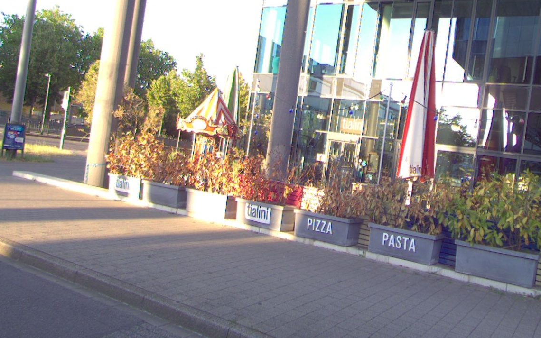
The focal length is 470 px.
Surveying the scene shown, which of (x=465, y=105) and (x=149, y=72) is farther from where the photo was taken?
(x=149, y=72)

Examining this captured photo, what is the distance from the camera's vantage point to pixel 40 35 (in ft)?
199

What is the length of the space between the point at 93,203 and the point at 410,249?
6.27 meters

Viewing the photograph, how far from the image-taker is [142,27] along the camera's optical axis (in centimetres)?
1421

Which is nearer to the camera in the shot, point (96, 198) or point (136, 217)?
point (136, 217)

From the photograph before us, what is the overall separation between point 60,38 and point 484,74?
68.0m

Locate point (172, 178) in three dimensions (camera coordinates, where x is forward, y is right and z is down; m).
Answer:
(9.47, -1.88, 0.18)

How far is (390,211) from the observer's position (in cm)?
712

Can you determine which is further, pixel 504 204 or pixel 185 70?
pixel 185 70

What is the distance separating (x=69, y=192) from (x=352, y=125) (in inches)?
393

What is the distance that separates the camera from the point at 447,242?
21.7ft

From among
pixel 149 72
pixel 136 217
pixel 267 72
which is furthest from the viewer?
pixel 149 72

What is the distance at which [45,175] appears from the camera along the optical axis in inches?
562

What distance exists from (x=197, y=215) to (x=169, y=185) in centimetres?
115

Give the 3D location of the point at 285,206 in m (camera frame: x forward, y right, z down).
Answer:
(8.22, 0.28, 0.63)

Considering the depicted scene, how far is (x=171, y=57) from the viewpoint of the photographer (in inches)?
3131

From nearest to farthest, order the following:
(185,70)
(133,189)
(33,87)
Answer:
(133,189)
(185,70)
(33,87)

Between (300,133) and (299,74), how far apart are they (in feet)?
20.5

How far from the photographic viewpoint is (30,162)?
18163 mm

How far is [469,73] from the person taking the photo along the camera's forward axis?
1427 centimetres

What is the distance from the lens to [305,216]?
7445 mm

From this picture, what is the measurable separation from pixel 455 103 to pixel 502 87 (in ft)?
4.82

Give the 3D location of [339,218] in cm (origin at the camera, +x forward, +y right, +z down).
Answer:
(719, 108, 74)
